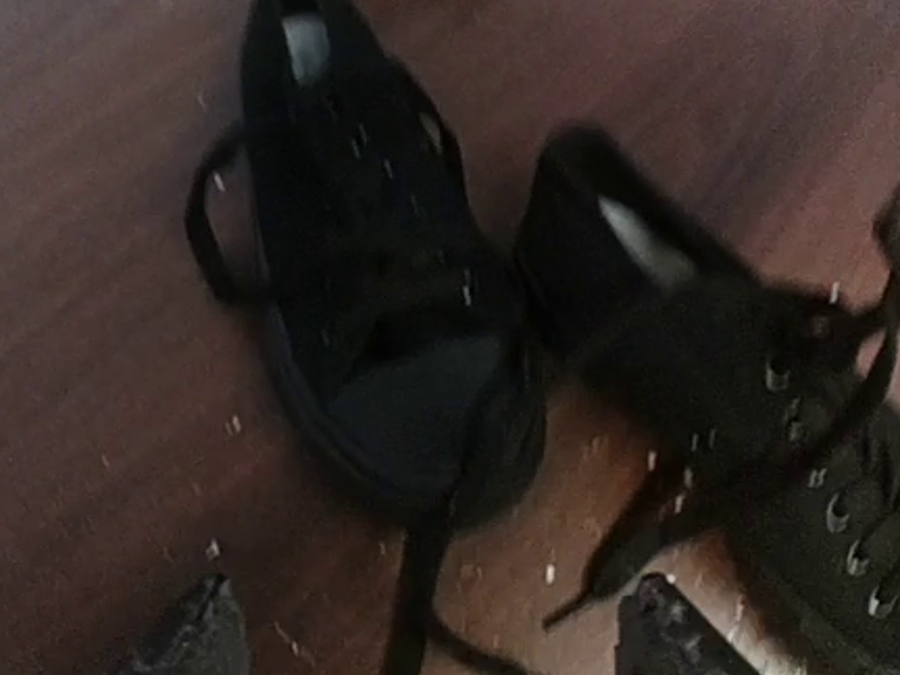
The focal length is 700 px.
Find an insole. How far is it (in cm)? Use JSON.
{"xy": [653, 255], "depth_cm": 21.3}
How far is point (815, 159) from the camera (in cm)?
30.2
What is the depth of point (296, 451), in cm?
24.3
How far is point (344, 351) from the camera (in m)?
0.217
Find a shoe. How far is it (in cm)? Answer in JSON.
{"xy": [871, 557], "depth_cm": 16.7}
